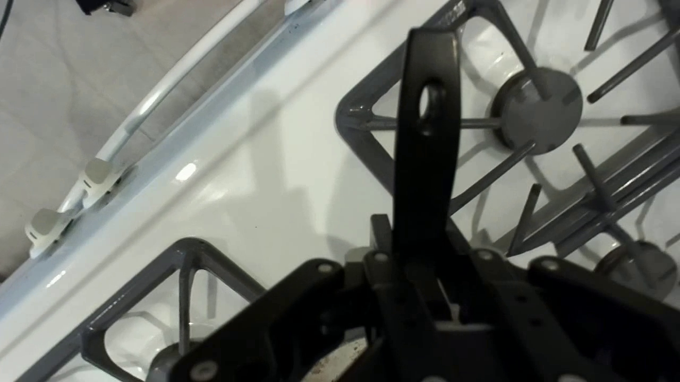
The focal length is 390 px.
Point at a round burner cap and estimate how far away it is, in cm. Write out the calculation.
Location: (539, 120)
Edges: (494, 100), (579, 121)
Apparent span = √((579 − 494)² + (121 − 100)²) = 88 px
True span ≈ 7.0 cm
Distance = focal length × true span / apparent span = 390 × 7.0 / 88 = 31.0 cm
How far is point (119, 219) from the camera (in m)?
0.303
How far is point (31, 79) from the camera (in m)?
1.110
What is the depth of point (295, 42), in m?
0.275
